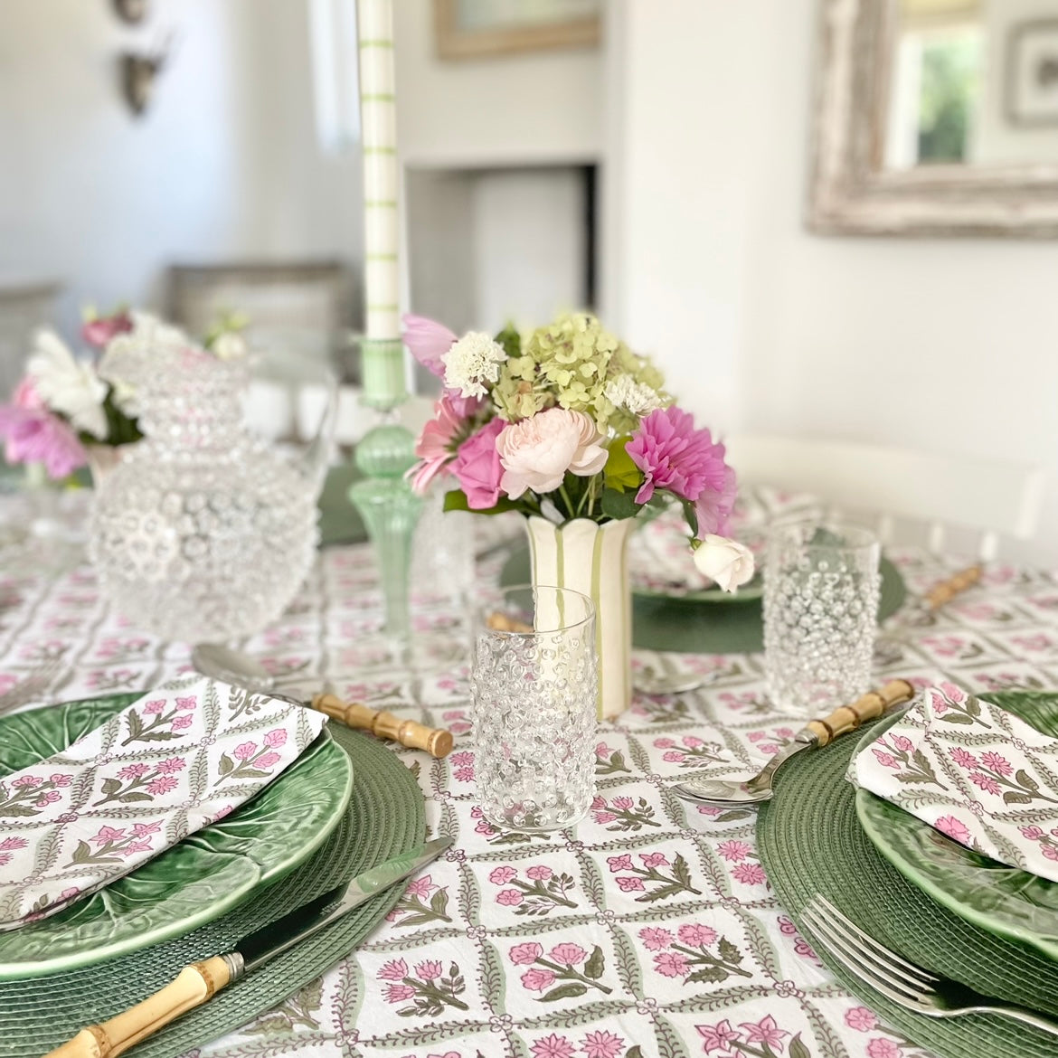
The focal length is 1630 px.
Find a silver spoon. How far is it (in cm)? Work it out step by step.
Pixel: (796, 745)
Edge pixels: (685, 800), (910, 685)
Size in pixels = √((910 − 685)² + (800 − 685)²) = 253 px
Physical size ≈ 16.3 cm
Depth = focal length × physical size / size in pixels = 1630 × 16.3 / 253 = 105.0 cm
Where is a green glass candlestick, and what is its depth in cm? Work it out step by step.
Pixel: (387, 485)
Edge pixels: (381, 342), (400, 659)
Size in pixels = √((400 − 381)² + (659 − 342)²) = 318 px
Physical size ≈ 24.5 cm
Depth = focal length × physical size / size in pixels = 1630 × 24.5 / 318 = 125.6 cm
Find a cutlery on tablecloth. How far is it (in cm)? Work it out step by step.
Pixel: (323, 703)
Edge pixels: (192, 652), (449, 749)
Size in pixels = √((449 − 192)² + (749 − 652)²) = 275 px
Physical size ≈ 18.8 cm
Depth = focal length × physical size / size in pixels = 1630 × 18.8 / 275 = 111.4 cm
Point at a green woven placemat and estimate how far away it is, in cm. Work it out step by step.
Pixel: (705, 615)
Edge pixels: (499, 580), (890, 615)
Size in pixels = √((890 − 499)² + (615 − 580)²) = 393 px
Physical size ≈ 30.8 cm
Depth = focal length × physical size / size in pixels = 1630 × 30.8 / 393 = 127.7 cm
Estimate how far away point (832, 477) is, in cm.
171.1
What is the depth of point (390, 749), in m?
1.086
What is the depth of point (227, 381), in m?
1.264
